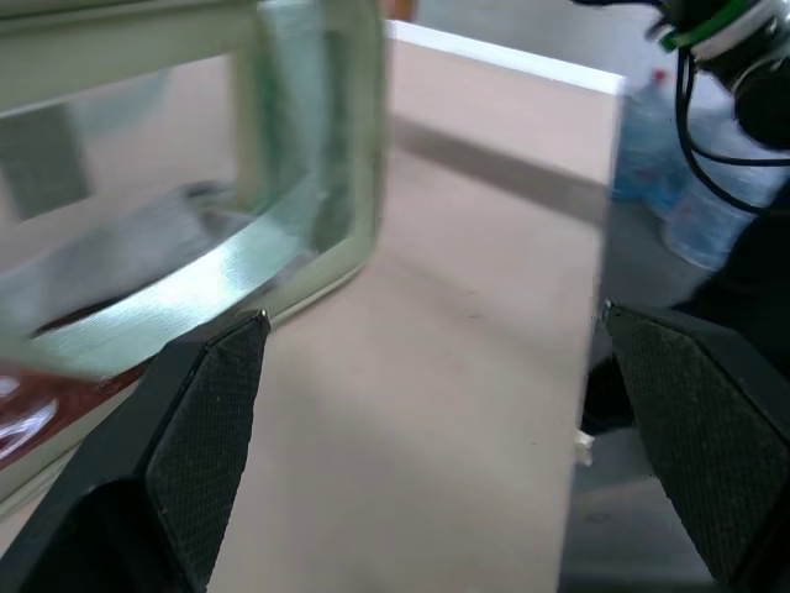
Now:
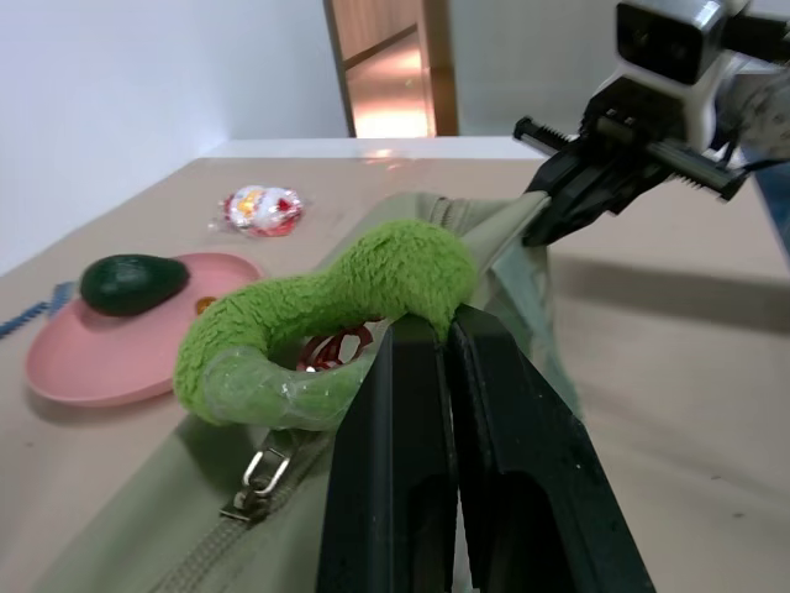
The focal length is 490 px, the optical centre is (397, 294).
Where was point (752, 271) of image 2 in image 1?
[568, 168]
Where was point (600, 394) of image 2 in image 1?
[395, 221]
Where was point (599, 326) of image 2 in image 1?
[420, 177]
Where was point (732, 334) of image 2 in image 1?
[527, 204]
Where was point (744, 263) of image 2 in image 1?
[565, 162]
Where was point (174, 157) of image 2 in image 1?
out of view
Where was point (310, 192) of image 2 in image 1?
hidden
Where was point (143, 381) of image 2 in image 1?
out of view
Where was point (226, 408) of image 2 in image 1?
moved
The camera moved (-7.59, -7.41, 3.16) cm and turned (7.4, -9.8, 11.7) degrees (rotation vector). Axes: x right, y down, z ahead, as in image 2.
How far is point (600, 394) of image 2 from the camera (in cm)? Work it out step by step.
Same point in image 1: (395, 221)
Lens distortion: small
Without the rotation = (395, 221) rotated by (-7.4, 9.8, -11.7) degrees = (470, 277)
Parallax in x = 470 - 600 = -130 px
Pixels from centre = 470 - 397 = 73 px
Depth = (focal length * move right - pixels from centre * move ahead) / parallax = (490 * (-7.59) - 73 * 3.16) / (-130) = (-3719.1 - 230.68) / (-130) = -3949.78 / (-130) = 30.4 cm
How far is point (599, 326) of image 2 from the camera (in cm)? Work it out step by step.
Same point in image 1: (420, 177)
Lens distortion: small
Without the rotation = (420, 177) rotated by (-7.4, 9.8, -11.7) degrees = (486, 230)
Parallax in x = 486 - 599 = -113 px
Pixels from centre = 486 - 397 = 89 px
Depth = (focal length * move right - pixels from centre * move ahead) / parallax = (490 * (-7.59) - 89 * 3.16) / (-113) = (-3719.1 - 281.24) / (-113) = -4000.34 / (-113) = 35.4 cm
